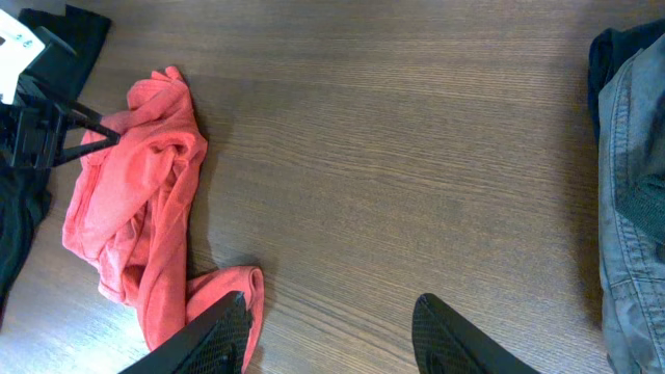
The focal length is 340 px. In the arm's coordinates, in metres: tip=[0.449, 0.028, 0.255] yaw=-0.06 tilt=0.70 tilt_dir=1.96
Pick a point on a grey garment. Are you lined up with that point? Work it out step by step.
Grey garment: pixel (631, 157)
Going straight down, the gripper lands at: (420, 268)
Error right in the picture ≈ 0.154 m
Error up in the picture ≈ 0.082 m
Picture right, in the arm's axes = (cos(yaw), sin(yaw)) = (cos(-0.06), sin(-0.06)) = (0.998, -0.060)
Picture up, in the arm's axes = (-sin(yaw), cos(yaw)) = (0.060, 0.998)
Move = error right · picture right + error up · picture up = 0.154 · (0.998, -0.060) + 0.082 · (0.060, 0.998) = (0.159, 0.073) m
Target = tip + move = (0.449, 0.028) + (0.159, 0.073) = (0.608, 0.101) m
Length of the move = √(0.159² + 0.073²) = 0.175 m
Lined up (within 0.02 m)? 0.175 ≥ 0.02, so no
